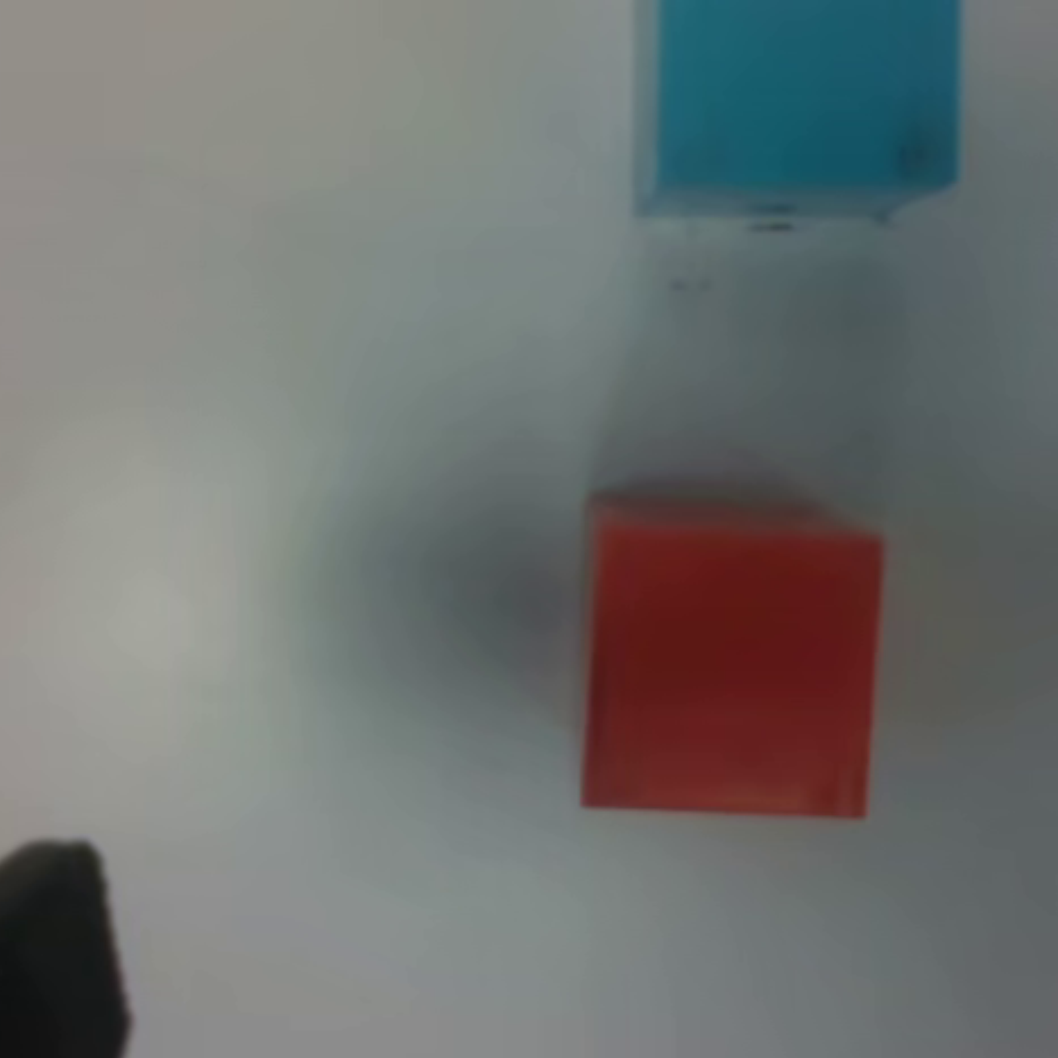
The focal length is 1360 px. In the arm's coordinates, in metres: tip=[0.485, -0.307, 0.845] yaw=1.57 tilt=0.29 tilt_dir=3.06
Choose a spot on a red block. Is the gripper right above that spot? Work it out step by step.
Red block: at (732, 658)
Spot straight below the gripper: (599, 740)
Error right in the image ≈ 0.018 m
Error up in the image ≈ 0.011 m
Image right, in the arm's axes = (cos(yaw), sin(yaw)) = (cos(1.57), sin(1.57)) = (0.001, 1.000)
Image up, in the arm's axes = (-sin(yaw), cos(yaw)) = (-1.000, 0.001)
Move = error right * image right + error up * image up = 0.018 * (0.001, 1.000) + 0.011 * (-1.000, 0.001) = (-0.011, 0.018) m
Target = tip + move = (0.485, -0.307) + (-0.011, 0.018) = (0.474, -0.289) m
Length of the move = sqrt((-0.011)^2 + 0.018^2) = 0.021 m
Lined up (within 0.02 m)? 0.021 >= 0.02, so no
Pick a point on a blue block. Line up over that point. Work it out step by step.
Blue block: at (796, 103)
Spot straight below the gripper: (599, 740)
Error right in the image ≈ 0.026 m
Error up in the image ≈ 0.081 m
Image right, in the arm's axes = (cos(yaw), sin(yaw)) = (cos(1.57), sin(1.57)) = (0.001, 1.000)
Image up, in the arm's axes = (-sin(yaw), cos(yaw)) = (-1.000, 0.001)
Move = error right * image right + error up * image up = 0.026 * (0.001, 1.000) + 0.081 * (-1.000, 0.001) = (-0.081, 0.026) m
Target = tip + move = (0.485, -0.307) + (-0.081, 0.026) = (0.404, -0.281) m
Length of the move = sqrt((-0.081)^2 + 0.026^2) = 0.085 m
Lined up already (within 0.02 m)? 0.085 >= 0.02, so no
